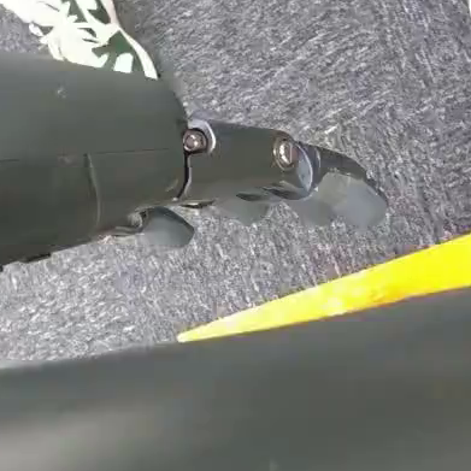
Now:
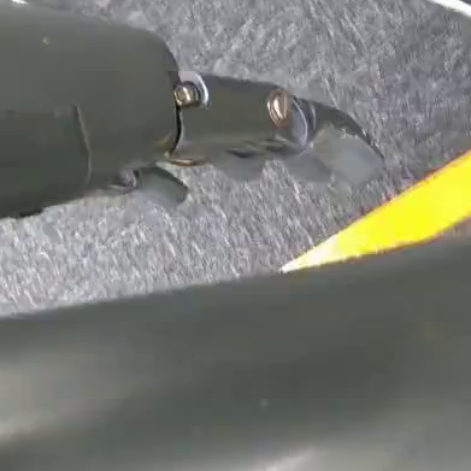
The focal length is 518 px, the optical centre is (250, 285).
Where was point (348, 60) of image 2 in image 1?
[415, 97]
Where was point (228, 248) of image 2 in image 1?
[252, 261]
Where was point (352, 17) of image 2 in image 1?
[428, 54]
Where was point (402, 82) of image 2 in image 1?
[466, 131]
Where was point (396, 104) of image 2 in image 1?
[455, 152]
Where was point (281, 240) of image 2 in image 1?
[308, 265]
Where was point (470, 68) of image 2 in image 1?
out of view
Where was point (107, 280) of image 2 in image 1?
[125, 265]
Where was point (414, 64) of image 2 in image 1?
out of view
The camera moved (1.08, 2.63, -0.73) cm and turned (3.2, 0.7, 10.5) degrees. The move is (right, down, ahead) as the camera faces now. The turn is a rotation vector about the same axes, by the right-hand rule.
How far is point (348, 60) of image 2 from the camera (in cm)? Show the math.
Match in image 1: (415, 97)
Lens distortion: small
Without the rotation = (415, 97) rotated by (-3.2, -0.7, -10.5) degrees = (371, 104)
Parallax in y = 104 - 60 = 44 px
Pixels from centre = 104 - 285 = -181 px
Depth = (focal length * move down - pixels from centre * move ahead) / parallax = (518 * 2.63 - (-181) * (-0.73)) / 44 = (1362.34 - 132.13) / 44 = 1230.21 / 44 = 28.0 cm
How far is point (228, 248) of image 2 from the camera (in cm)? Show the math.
Match in image 1: (252, 261)
Lens distortion: small
Without the rotation = (252, 261) rotated by (-3.2, -0.7, -10.5) degrees = (244, 290)
Parallax in y = 290 - 248 = 42 px
Pixels from centre = 290 - 285 = 5 px
Depth = (focal length * move down - pixels from centre * move ahead) / parallax = (518 * 2.63 - 5 * (-0.73)) / 42 = (1362.34 - (-3.65)) / 42 = 1365.99 / 42 = 32.5 cm
